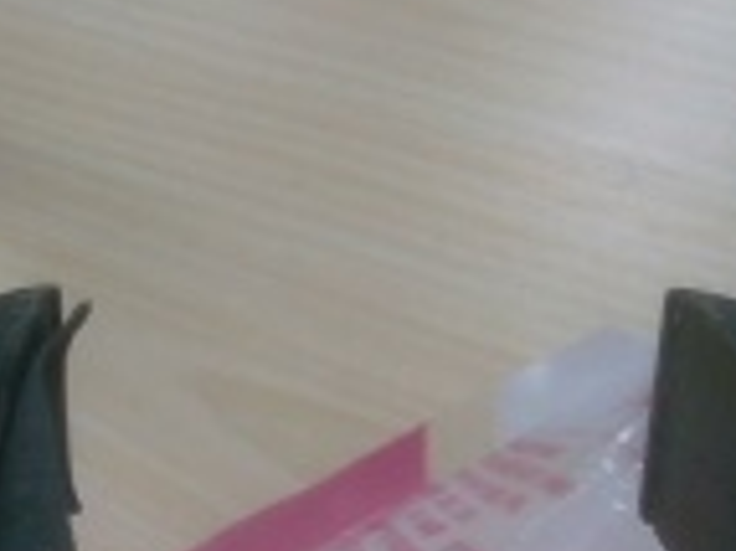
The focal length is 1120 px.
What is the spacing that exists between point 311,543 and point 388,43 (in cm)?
20.4

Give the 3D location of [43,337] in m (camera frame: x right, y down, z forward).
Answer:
(-0.028, 0.005, 0.094)

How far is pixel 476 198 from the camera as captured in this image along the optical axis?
285mm

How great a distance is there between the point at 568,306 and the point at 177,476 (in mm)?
97

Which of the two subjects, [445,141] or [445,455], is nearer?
[445,455]

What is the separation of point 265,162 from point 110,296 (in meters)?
0.061

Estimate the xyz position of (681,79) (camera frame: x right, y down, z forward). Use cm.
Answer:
(8.7, -5.5, 32.6)

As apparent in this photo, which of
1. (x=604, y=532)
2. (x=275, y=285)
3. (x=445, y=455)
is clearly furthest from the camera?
(x=275, y=285)

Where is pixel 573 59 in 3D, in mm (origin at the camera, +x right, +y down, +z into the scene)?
(58, -62, 332)

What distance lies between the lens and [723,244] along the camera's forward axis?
27.6 centimetres

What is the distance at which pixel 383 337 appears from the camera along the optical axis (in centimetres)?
24.9

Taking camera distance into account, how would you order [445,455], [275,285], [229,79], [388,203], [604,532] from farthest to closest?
[229,79] → [388,203] → [275,285] → [445,455] → [604,532]

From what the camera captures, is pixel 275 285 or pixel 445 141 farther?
pixel 445 141

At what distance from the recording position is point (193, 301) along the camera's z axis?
25.5cm

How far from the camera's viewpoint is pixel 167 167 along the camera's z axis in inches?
11.44

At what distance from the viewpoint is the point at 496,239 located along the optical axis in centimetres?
27.4

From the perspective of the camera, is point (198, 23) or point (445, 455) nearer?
point (445, 455)

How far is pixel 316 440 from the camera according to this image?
22.8 centimetres

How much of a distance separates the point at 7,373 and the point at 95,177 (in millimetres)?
211

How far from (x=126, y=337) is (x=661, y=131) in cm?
15.4

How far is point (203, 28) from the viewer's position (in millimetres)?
342

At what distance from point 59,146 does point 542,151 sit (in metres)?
0.129

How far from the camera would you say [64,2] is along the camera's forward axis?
1.152 feet
